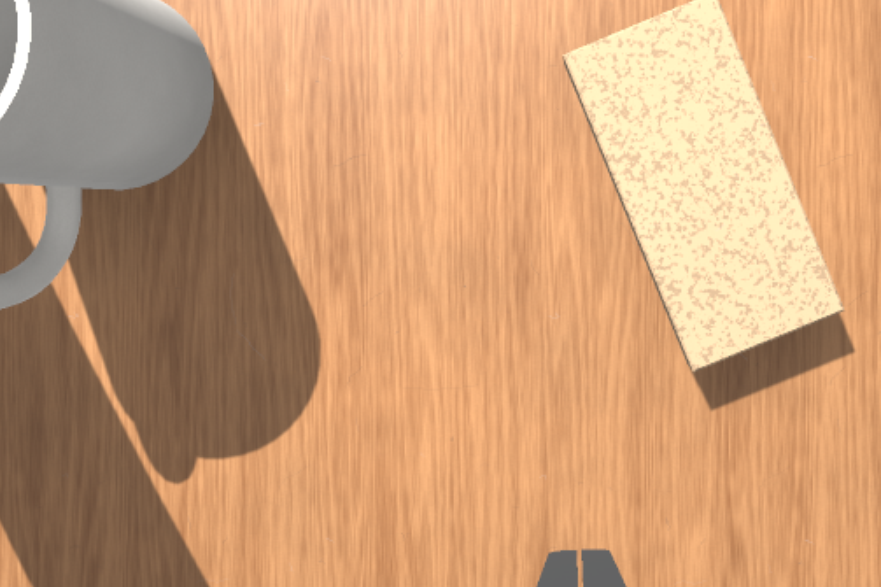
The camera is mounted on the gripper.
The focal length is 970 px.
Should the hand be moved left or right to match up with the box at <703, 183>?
Right.
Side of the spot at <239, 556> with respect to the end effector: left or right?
Left.
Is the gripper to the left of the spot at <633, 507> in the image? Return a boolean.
True
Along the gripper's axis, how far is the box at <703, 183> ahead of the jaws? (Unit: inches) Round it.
7 in.
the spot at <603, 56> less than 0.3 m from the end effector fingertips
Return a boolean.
True
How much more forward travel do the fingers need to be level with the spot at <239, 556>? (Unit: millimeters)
188 mm.
